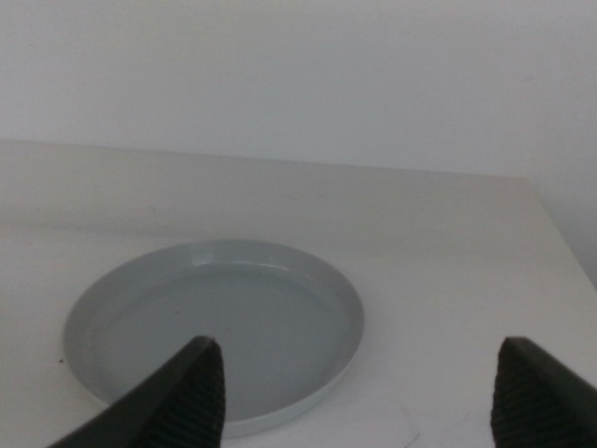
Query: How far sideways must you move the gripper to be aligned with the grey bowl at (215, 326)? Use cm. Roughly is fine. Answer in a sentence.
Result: To be in line with the grey bowl at (215, 326), the fingertips should slide 9 cm left.
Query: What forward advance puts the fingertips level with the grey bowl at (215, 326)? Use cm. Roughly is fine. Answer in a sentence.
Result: The approach depth from the fingertips to the grey bowl at (215, 326) is about 24 cm.
